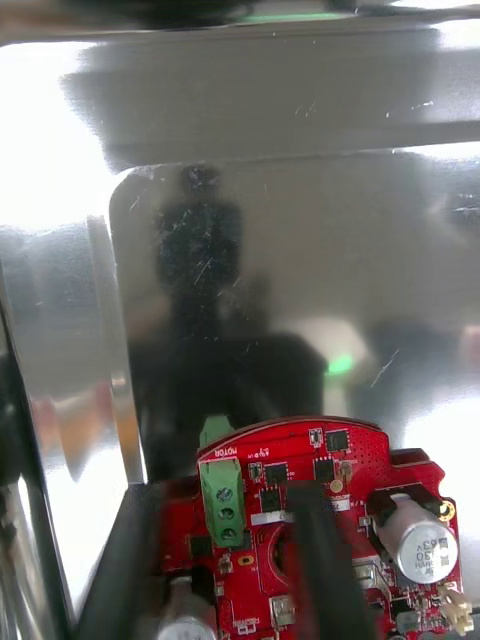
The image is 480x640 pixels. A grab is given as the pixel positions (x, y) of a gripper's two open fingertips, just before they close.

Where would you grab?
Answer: [[158, 499], [284, 490]]

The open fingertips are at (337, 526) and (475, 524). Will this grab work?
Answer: Yes

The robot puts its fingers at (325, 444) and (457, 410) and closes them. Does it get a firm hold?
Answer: No

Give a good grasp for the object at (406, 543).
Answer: [[405, 455], [411, 590]]

